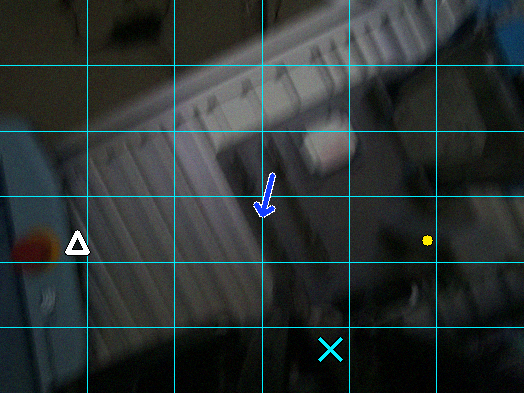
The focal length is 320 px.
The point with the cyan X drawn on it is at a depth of 3.4in.
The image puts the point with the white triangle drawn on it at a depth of 13.6in.
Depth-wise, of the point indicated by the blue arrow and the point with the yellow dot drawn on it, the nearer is the point with the yellow dot drawn on it.
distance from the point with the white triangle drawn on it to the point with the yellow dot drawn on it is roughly 13.3in
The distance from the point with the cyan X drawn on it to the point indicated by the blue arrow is 9.7in.
